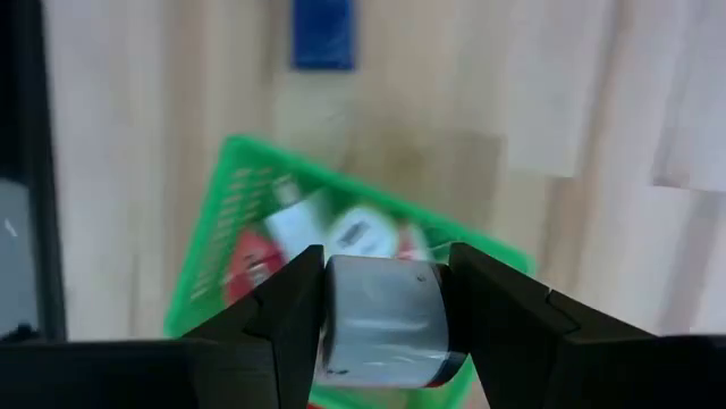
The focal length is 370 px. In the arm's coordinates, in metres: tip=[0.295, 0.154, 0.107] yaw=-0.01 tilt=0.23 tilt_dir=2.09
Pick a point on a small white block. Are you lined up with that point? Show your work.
Small white block: at (381, 318)
Going straight down, the gripper lands at: (398, 264)
Gap right in the picture ≈ -0.003 m
Gap up in the picture ≈ -0.005 m
Picture right, in the arm's axes = (cos(yaw), sin(yaw)) = (cos(-0.01), sin(-0.01)) = (1.000, -0.010)
Picture up, in the arm's axes = (-sin(yaw), cos(yaw)) = (0.010, 1.000)
Move = gap right · picture right + gap up · picture up = -0.003 · (1.000, -0.010) + (-0.005) · (0.010, 1.000) = (-0.003, -0.005) m
Goal = tip + move = (0.295, 0.154) + (-0.003, -0.005) = (0.292, 0.149) m
Distance to move = √((-0.003)² + (-0.005)²) = 0.006 m
Lined up (within 0.02 m)? 0.006 < 0.02, so yes
